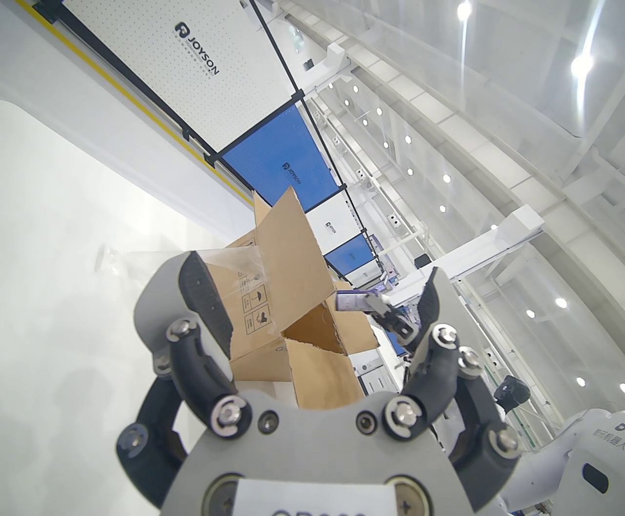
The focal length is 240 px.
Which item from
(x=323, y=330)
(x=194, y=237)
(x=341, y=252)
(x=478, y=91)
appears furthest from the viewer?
(x=478, y=91)

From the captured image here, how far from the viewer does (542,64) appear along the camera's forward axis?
17.657 ft

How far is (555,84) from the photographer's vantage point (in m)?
5.401

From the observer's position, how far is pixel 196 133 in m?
2.187

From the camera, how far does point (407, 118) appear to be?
9459 millimetres

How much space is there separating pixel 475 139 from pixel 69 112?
999.6 centimetres

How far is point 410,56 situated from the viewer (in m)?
8.567

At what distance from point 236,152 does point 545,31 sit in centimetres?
824.8

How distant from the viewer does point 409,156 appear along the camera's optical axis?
9.703m

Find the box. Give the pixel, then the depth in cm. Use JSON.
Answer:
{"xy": [287, 254], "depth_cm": 38.2}

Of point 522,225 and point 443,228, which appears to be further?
point 443,228

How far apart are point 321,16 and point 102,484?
1540.6 cm

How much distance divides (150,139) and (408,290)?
300.97 inches

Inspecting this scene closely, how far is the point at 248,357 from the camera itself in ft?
1.181

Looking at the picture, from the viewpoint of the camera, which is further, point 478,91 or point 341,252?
point 478,91

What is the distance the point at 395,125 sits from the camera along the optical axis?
9.784 meters

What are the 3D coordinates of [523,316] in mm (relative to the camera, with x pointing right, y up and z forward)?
(7447, -2121, 8068)

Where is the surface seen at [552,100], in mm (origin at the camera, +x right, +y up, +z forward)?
(6488, 4361, 5698)
